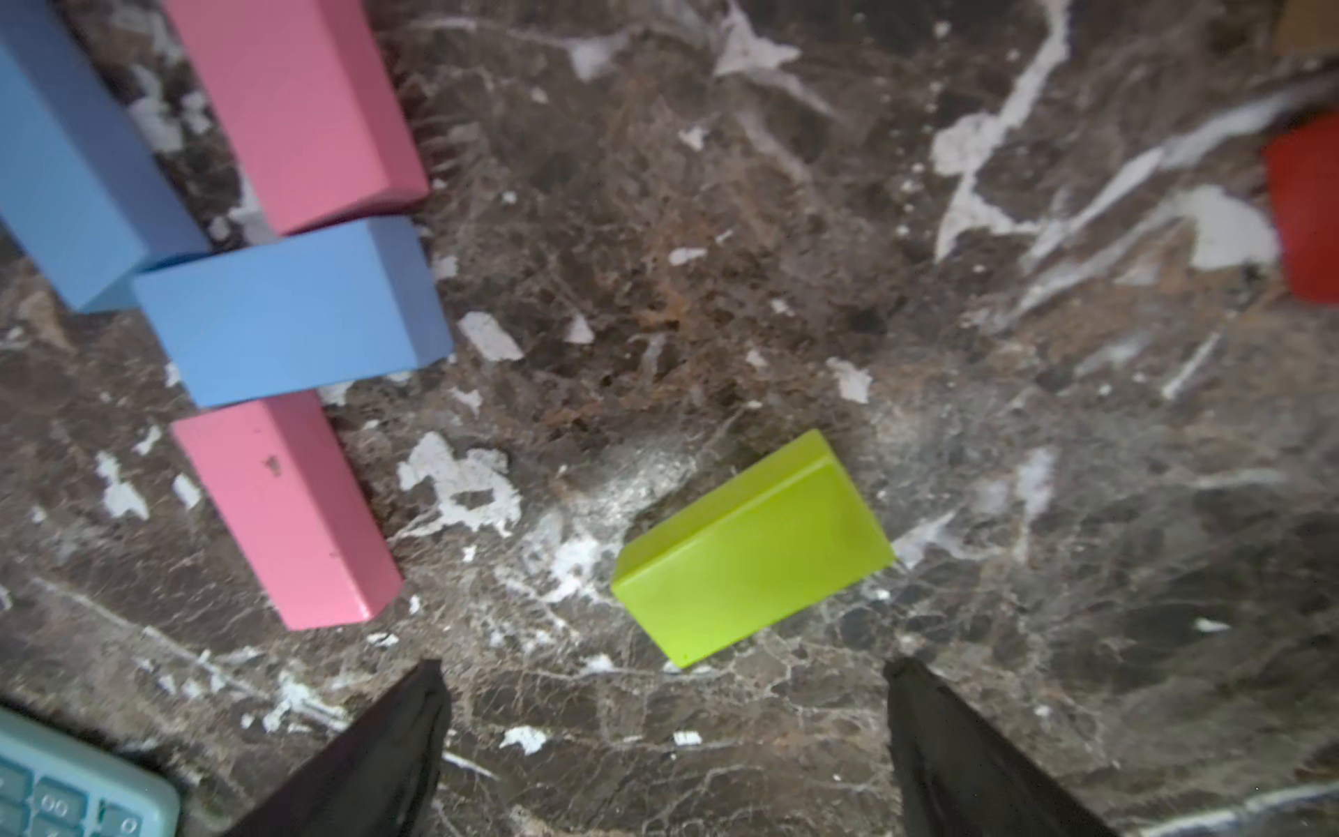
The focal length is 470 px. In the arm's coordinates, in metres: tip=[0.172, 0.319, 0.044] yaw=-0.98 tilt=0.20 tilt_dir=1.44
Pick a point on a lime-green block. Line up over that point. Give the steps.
Lime-green block: at (778, 538)
Spot straight below the gripper: (679, 617)
Error right in the image ≈ 0.021 m
Error up in the image ≈ 0.023 m
Image right, in the arm's axes = (cos(yaw), sin(yaw)) = (cos(-0.98), sin(-0.98)) = (0.557, -0.830)
Image up, in the arm's axes = (-sin(yaw), cos(yaw)) = (0.830, 0.557)
Move = error right × image right + error up × image up = 0.021 × (0.557, -0.830) + 0.023 × (0.830, 0.557) = (0.031, -0.005) m
New position = tip + move = (0.172, 0.319) + (0.031, -0.005) = (0.203, 0.314) m
Distance to move = √(0.031² + (-0.005)²) = 0.031 m
Lined up before the move (within 0.02 m)? 0.031 ≥ 0.02, so no
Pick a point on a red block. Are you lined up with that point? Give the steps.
Red block: at (262, 448)
Spot straight below the gripper: (679, 617)
Error right in the image ≈ -0.101 m
Error up in the image ≈ 0.036 m
Image right, in the arm's axes = (cos(yaw), sin(yaw)) = (cos(-0.98), sin(-0.98)) = (0.557, -0.830)
Image up, in the arm's axes = (-sin(yaw), cos(yaw)) = (0.830, 0.557)
Move = error right × image right + error up × image up = -0.101 × (0.557, -0.830) + 0.036 × (0.830, 0.557) = (-0.026, 0.104) m
New position = tip + move = (0.172, 0.319) + (-0.026, 0.104) = (0.146, 0.423) m
Distance to move = √((-0.026)² + 0.104²) = 0.107 m
Lined up (within 0.02 m)? 0.107 ≥ 0.02, so no
